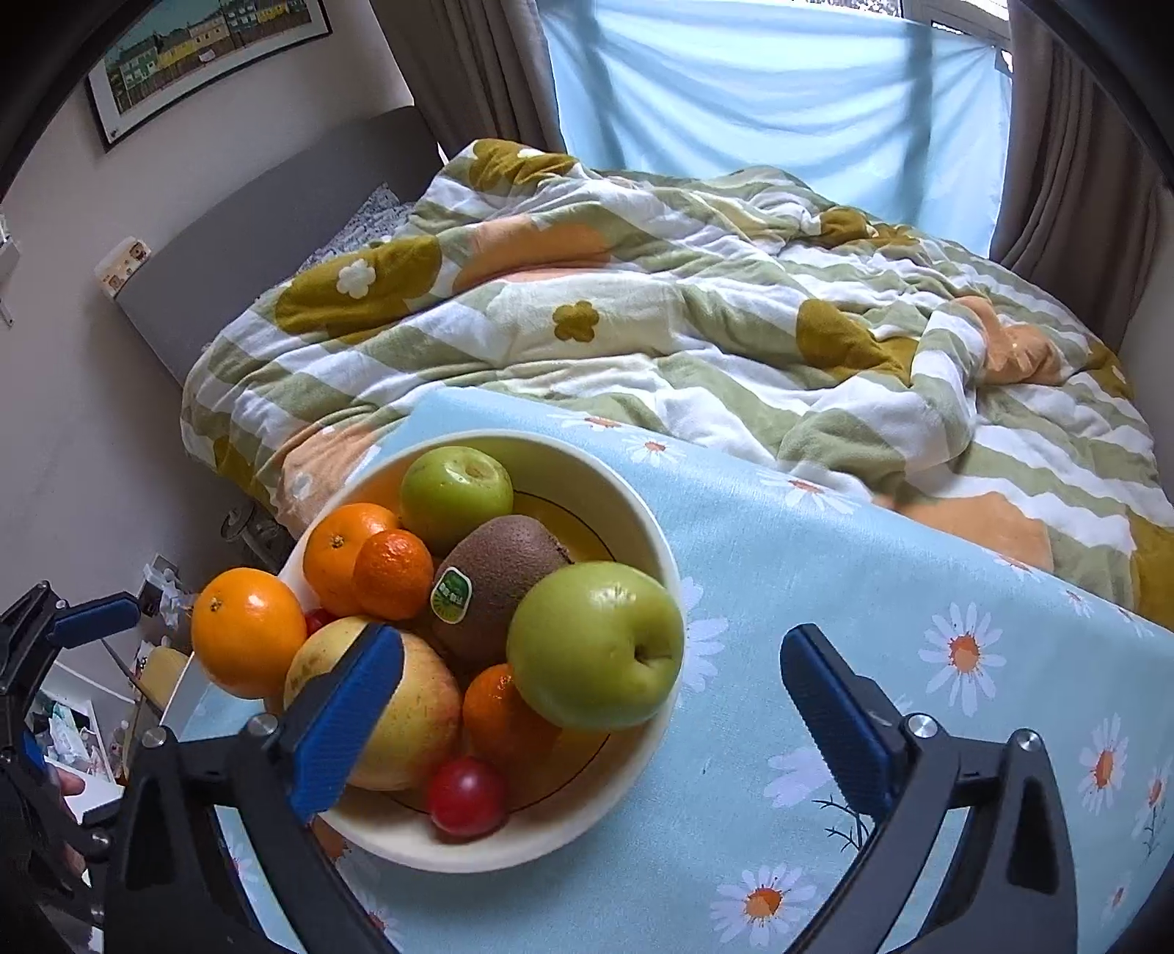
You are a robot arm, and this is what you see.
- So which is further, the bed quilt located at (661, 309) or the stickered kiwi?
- The bed quilt.
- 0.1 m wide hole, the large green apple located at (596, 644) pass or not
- Yep.
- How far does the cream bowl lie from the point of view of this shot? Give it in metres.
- 0.173 m.
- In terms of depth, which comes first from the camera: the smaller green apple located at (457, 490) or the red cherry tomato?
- The red cherry tomato.
